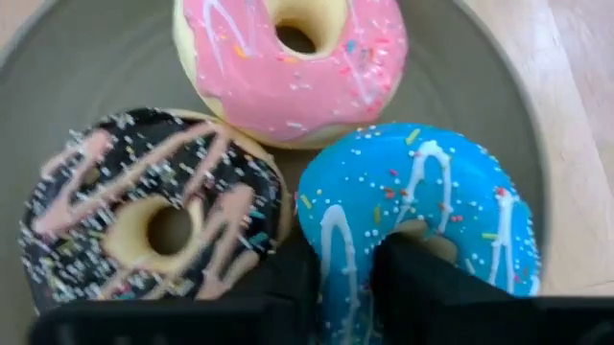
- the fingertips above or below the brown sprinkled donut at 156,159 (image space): below
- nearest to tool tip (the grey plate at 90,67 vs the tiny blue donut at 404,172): tiny blue donut
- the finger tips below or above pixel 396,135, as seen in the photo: below
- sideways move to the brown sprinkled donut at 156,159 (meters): left 0.053
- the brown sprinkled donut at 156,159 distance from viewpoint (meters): 0.086
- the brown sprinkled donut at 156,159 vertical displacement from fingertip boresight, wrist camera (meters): up 0.030
